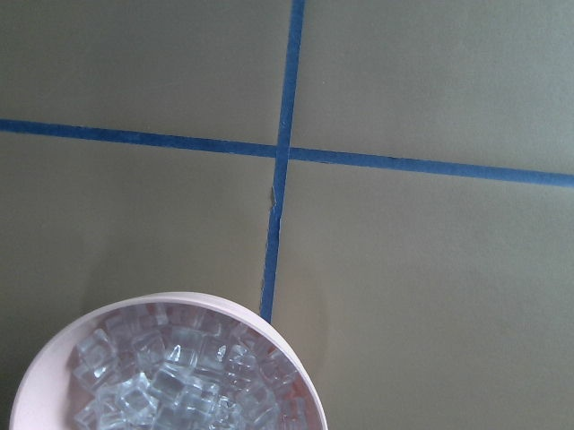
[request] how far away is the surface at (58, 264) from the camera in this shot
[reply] 348mm
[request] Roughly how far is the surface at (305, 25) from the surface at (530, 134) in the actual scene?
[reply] 198mm
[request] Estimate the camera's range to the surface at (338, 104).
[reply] 330mm
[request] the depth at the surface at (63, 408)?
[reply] 300mm
